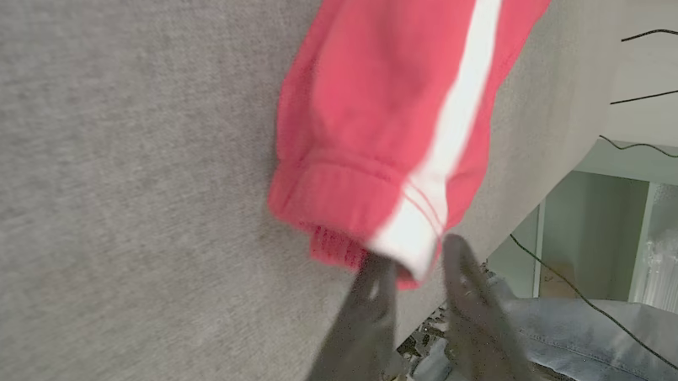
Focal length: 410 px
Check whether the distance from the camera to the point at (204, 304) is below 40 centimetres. Yep.
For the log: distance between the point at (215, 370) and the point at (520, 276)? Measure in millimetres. 1062
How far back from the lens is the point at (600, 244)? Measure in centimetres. 105.1
